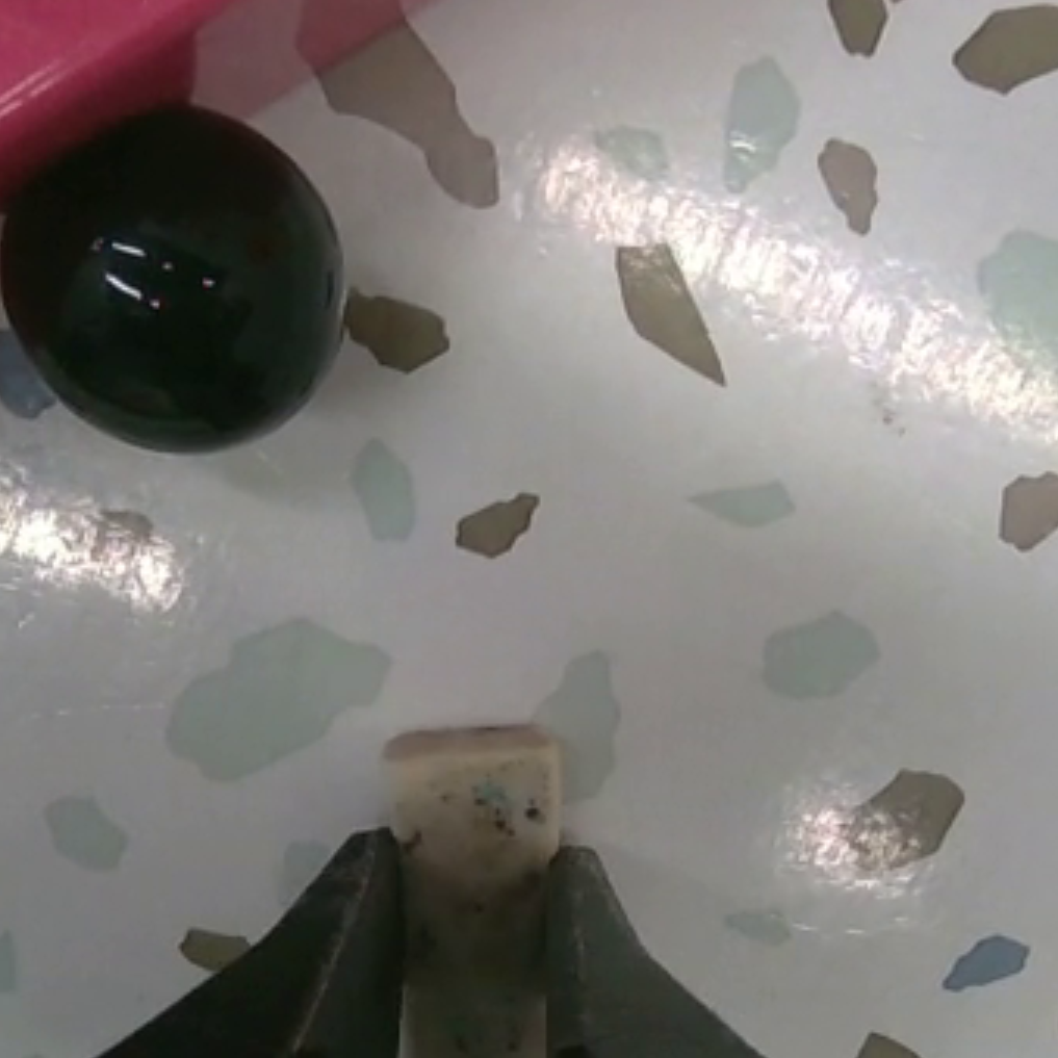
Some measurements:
If the robot kept only the left half of the image, would the black knob at x=170, y=257 still be visible?
Answer:
yes
Numbering them 1 and 2 from the left in this photo, which gets number 1, the small beige speckled block at x=475, y=791 or the black knob at x=170, y=257?
Answer:
the black knob
